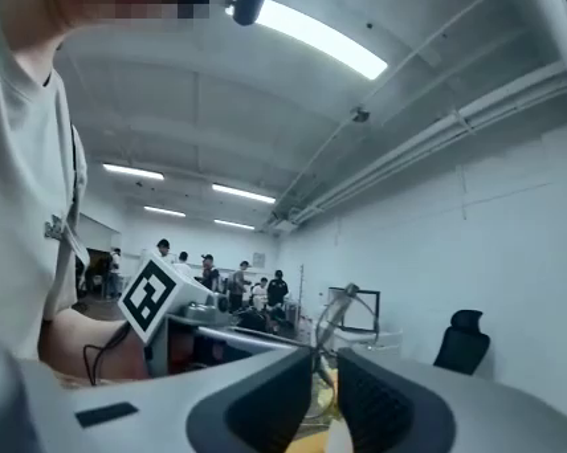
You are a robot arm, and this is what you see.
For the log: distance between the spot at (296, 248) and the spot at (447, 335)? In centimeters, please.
roughly 483.4 centimeters
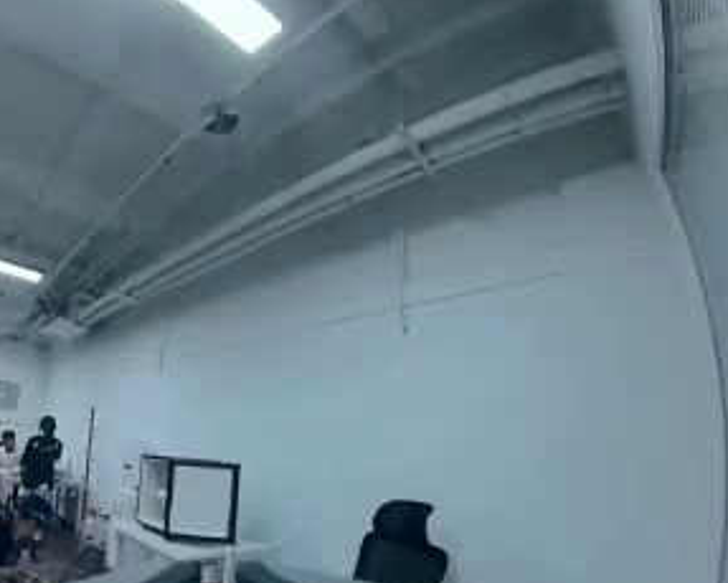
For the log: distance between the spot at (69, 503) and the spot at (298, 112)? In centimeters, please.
roughly 493.6 centimeters
